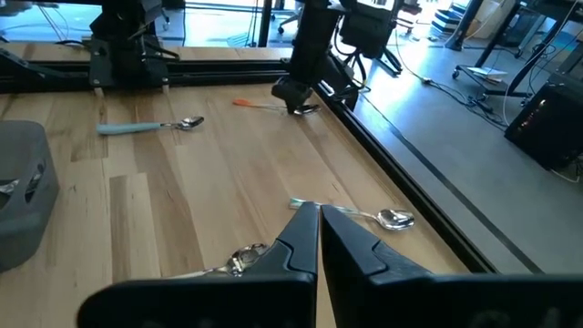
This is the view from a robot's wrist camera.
Q1. How much distance separates the camera from the surface at (425, 35)?
A. 2.91 m
B. 4.52 m
C. 1.87 m
D. 7.03 m
A1. B. 4.52 m

Q2. I'm trying to tell which is farther from the camera, the surface at (138, 51) or the surface at (198, 15).
A. the surface at (138, 51)
B. the surface at (198, 15)
A2. B. the surface at (198, 15)

Q3. What's the straight distance from the surface at (470, 117) over to the surface at (487, 210)?
A. 1.31 m
B. 0.23 m
C. 0.41 m
D. 0.73 m
A3. A. 1.31 m

Q4. In this picture, how far from the camera is the surface at (475, 60)?
A. 2.31 m
B. 4.16 m
A4. B. 4.16 m

Q5. What distance is there between the surface at (468, 173) and the surface at (138, 51)?
A. 4.99 m
B. 2.27 m
C. 1.03 m
A5. B. 2.27 m

Q6. What's the distance between the surface at (198, 15) and the surface at (425, 35)?
A. 1.83 m
B. 3.34 m
C. 1.00 m
D. 6.08 m
A6. B. 3.34 m

Q7. Quick one: the surface at (468, 173) nearer the lens than the surface at (470, 117)?
A. Yes
B. No
A7. A. Yes

Q8. Determine whether the surface at (487, 210) is positioned at a distance of less than 1 m from the camera.
A. No
B. Yes
A8. A. No

